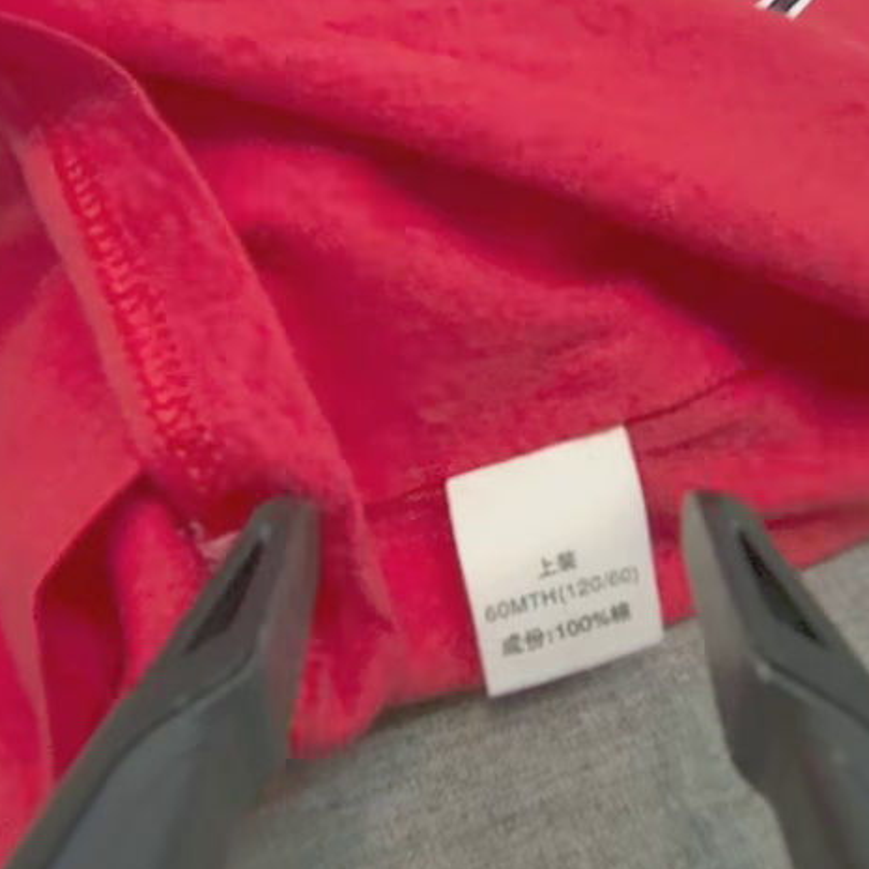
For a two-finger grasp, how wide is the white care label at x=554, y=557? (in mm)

25

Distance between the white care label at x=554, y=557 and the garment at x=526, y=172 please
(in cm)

4.8

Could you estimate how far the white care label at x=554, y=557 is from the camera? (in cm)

11.8

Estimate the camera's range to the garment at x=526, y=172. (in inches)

4.4

